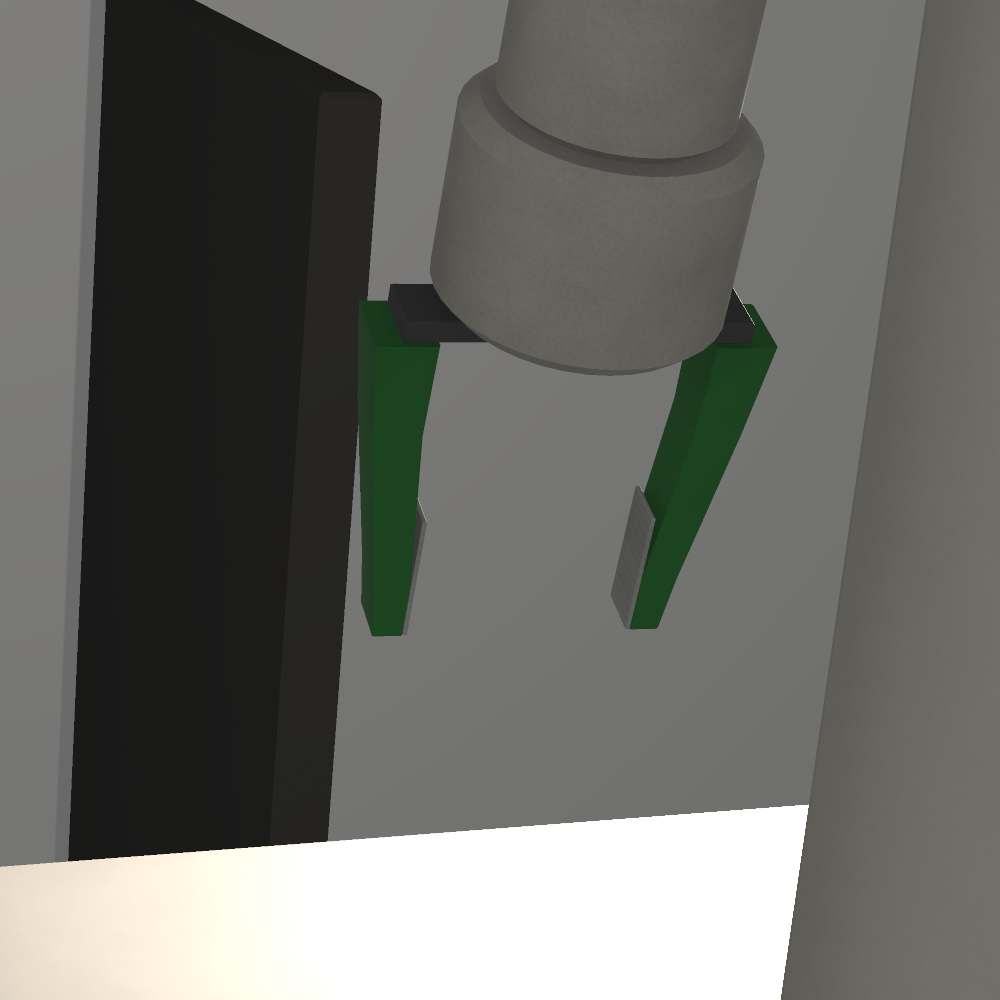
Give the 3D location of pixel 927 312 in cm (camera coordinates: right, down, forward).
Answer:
(4.4, -1.9, 27.7)

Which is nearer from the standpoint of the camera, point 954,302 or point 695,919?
point 954,302

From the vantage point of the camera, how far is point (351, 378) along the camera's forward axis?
214.4cm

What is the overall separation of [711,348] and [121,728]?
6.947ft

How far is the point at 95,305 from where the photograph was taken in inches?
109.17

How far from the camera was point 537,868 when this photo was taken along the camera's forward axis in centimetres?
114.6

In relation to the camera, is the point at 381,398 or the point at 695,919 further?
the point at 695,919

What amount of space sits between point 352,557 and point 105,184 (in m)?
0.573

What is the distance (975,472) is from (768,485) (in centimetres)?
298.7

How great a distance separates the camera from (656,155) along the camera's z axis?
598mm

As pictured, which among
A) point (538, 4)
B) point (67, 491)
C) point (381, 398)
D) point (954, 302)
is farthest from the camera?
point (67, 491)

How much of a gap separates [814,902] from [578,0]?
316mm

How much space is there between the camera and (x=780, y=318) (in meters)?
3.185

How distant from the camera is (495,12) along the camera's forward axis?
9.657 feet

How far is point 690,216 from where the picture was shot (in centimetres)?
60.2

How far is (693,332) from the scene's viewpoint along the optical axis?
0.626 m

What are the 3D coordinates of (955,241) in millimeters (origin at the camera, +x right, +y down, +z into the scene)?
(46, -26, 271)

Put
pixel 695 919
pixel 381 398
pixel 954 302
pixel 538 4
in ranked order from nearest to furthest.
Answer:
1. pixel 954 302
2. pixel 538 4
3. pixel 381 398
4. pixel 695 919

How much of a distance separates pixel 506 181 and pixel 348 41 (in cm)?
233.5

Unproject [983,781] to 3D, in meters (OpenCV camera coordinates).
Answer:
(0.050, 0.029, 0.280)

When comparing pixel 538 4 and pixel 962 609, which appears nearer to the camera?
pixel 962 609

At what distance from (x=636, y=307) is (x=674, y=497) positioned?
0.086m

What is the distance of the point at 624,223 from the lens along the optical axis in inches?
23.54
